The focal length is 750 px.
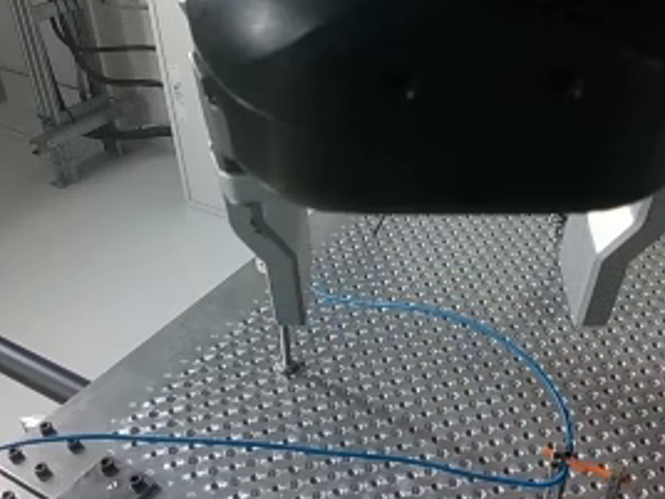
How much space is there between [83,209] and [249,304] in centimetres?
171.9

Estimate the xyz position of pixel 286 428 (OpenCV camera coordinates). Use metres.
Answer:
(-0.036, 0.143, 0.604)

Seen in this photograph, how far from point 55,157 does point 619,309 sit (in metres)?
2.028

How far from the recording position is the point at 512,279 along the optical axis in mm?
758

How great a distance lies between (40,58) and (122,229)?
53.7 centimetres

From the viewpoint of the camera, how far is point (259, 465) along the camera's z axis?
573mm

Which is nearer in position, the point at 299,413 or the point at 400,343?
the point at 299,413

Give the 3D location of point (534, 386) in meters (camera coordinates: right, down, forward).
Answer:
(0.172, 0.116, 0.631)

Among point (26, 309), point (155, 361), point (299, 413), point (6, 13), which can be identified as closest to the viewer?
point (299, 413)

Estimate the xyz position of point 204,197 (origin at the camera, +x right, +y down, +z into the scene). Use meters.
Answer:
(-0.370, -0.151, 2.225)

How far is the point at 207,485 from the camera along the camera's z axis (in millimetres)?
561

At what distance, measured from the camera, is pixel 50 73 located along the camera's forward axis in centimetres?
227.1

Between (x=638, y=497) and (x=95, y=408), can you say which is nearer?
(x=638, y=497)

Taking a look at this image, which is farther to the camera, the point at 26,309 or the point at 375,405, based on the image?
the point at 26,309

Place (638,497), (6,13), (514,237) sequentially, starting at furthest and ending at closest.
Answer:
(6,13)
(514,237)
(638,497)

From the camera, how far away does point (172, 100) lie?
6.812ft

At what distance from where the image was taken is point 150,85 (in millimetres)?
2430

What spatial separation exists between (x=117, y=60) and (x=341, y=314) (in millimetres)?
1933

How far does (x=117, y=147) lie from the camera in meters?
2.570

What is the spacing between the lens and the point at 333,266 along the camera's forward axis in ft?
2.590

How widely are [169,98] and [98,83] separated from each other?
1.604ft

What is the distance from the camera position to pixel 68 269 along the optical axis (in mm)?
2064

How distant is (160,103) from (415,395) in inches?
79.85
